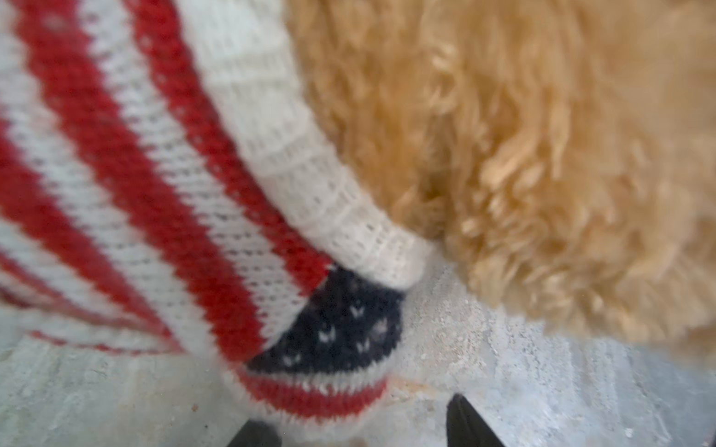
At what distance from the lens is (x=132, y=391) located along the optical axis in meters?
0.179

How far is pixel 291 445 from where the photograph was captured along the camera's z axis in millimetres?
166

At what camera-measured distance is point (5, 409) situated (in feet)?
0.574

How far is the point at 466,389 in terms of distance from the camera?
18.0 centimetres

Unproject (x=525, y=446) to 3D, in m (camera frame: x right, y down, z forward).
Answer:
(0.094, 0.117, 0.167)

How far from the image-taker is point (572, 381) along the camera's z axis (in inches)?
7.19

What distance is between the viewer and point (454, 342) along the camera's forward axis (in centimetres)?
19.2

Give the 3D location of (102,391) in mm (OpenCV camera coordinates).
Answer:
(-149, 92, 179)

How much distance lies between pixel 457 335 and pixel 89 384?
0.734 feet

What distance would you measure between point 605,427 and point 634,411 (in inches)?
0.87

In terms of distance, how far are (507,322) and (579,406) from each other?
57 mm

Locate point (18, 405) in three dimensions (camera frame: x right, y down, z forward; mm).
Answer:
(-195, 98, 176)

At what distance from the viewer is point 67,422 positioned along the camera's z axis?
172 mm

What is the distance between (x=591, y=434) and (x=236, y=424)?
0.203 metres

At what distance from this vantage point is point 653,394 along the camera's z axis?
0.180 m

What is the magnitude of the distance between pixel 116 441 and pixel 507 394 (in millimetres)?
223

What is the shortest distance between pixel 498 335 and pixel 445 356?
0.125 ft

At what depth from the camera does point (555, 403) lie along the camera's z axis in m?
0.177
